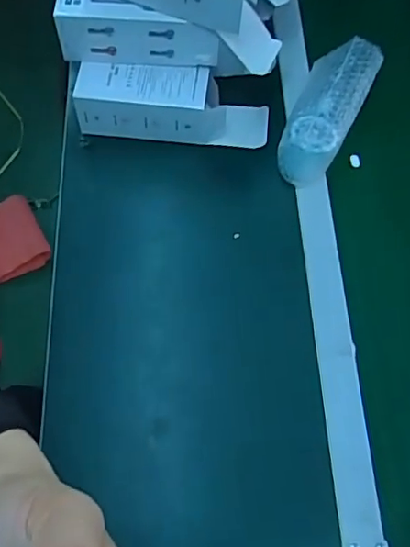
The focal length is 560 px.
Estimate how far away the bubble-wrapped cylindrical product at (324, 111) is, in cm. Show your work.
Endpoints: (361, 38), (288, 183)
True size ≈ 20.8 cm
Apparent size = √((361 - 288)² + (183 - 38)²) = 162 px
Depth = focal length · true size / apparent size = 560 · 20.8 / 162 = 71.9 cm
